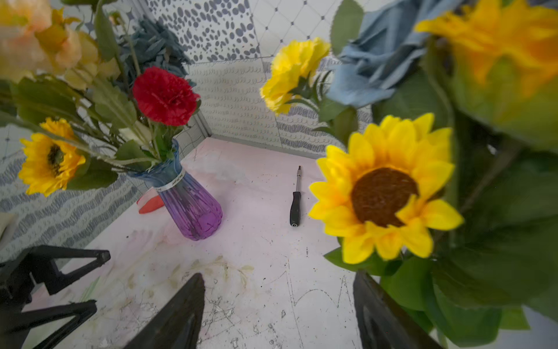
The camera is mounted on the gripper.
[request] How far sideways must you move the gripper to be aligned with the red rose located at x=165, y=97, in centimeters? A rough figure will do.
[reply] Left: 14 centimeters.
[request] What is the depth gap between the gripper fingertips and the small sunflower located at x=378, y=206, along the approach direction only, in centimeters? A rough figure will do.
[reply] 2 centimeters.
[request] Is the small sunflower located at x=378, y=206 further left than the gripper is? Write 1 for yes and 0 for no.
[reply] 0
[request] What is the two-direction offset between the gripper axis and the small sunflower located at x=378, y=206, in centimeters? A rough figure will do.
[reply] Right: 5 centimeters, up: 3 centimeters.
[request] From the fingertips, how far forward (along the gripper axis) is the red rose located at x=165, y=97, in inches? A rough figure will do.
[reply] 7 inches.
